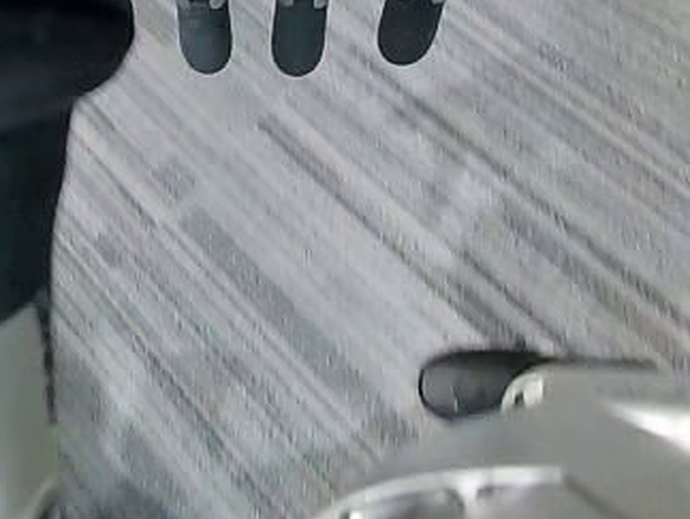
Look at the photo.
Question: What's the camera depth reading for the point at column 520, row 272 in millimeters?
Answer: 573

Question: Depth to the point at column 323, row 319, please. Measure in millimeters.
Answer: 581

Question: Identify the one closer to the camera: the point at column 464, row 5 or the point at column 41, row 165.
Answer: point at column 41, row 165

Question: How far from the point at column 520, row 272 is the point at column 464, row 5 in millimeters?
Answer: 249

